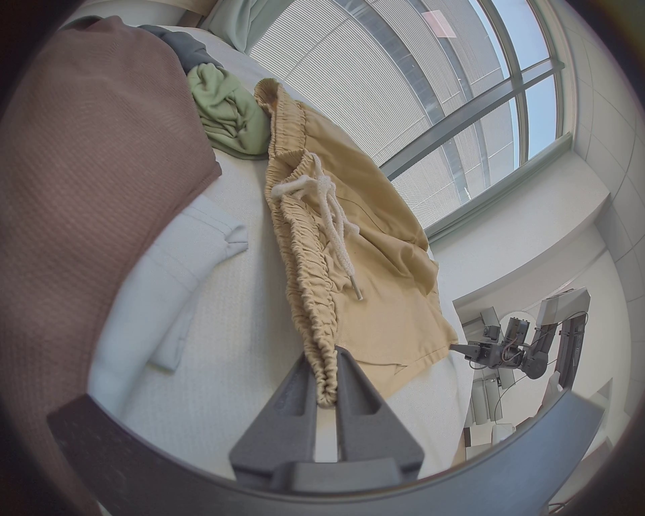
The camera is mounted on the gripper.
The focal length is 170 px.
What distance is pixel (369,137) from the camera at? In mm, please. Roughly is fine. 1110
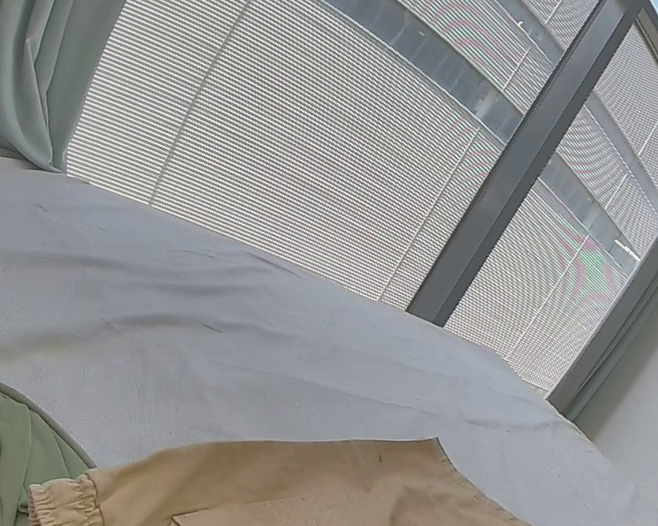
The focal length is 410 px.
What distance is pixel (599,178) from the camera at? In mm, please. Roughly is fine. 1586
